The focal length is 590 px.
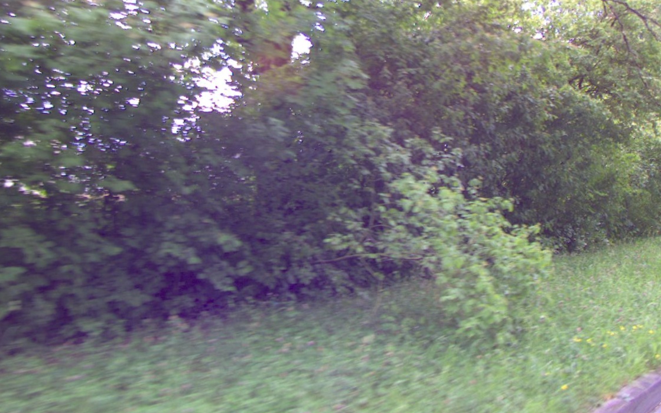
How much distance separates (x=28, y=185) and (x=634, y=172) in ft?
46.9

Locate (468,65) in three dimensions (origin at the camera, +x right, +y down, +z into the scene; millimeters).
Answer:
(1701, -1710, 7540)

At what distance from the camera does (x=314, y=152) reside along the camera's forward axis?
25.4ft

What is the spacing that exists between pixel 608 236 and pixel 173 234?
33.3ft

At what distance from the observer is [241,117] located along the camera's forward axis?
205 inches

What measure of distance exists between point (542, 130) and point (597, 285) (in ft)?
10.8

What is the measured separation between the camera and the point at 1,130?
4.53 m

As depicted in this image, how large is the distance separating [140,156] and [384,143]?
2498 millimetres

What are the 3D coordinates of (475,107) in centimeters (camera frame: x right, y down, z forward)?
(200, -134, 845)

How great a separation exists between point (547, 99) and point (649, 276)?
11.4 ft

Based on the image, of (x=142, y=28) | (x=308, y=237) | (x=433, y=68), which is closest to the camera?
(x=142, y=28)

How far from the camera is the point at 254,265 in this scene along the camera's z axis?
233 inches

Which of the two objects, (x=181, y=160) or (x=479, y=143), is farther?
(x=479, y=143)

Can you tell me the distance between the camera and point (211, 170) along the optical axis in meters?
5.47

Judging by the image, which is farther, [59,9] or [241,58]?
[241,58]

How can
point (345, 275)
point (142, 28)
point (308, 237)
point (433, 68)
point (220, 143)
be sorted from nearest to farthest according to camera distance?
point (142, 28) < point (220, 143) < point (308, 237) < point (345, 275) < point (433, 68)

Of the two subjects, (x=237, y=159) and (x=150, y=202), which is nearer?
(x=150, y=202)

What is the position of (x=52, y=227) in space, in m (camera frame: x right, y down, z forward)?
(-2.71, 0.20, 5.47)

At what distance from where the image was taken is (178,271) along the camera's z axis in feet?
18.2

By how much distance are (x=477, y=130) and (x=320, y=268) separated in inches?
147

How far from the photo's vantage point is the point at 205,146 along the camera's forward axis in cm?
523

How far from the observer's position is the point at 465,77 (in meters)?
8.03

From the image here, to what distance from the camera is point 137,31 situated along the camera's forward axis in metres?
3.49
